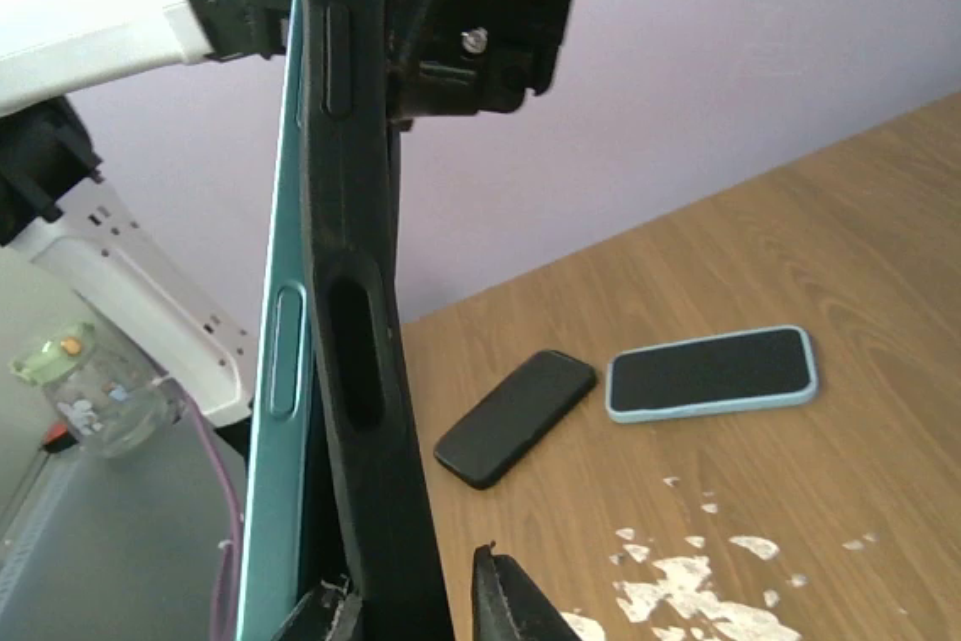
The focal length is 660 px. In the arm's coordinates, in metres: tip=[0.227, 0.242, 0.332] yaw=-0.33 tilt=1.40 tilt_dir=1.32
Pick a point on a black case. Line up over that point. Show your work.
Black case: pixel (369, 465)
Going straight down, the gripper lands at: (425, 593)
Gap right in the picture ≈ 0.004 m
Gap up in the picture ≈ 0.001 m
Picture right, in the arm's axes = (cos(yaw), sin(yaw)) = (cos(-0.33), sin(-0.33)) = (0.946, -0.324)
Picture up, in the arm's axes = (-sin(yaw), cos(yaw)) = (0.324, 0.946)
Move = gap right × picture right + gap up × picture up = 0.004 × (0.946, -0.324) + 0.001 × (0.324, 0.946) = (0.004, 0.000) m
Target = tip + move = (0.227, 0.242) + (0.004, 0.000) = (0.231, 0.242) m
Distance to move = √(0.004² + 0.000²) = 0.004 m
Lined up to begin with (within 0.02 m)? 0.004 < 0.02, so yes
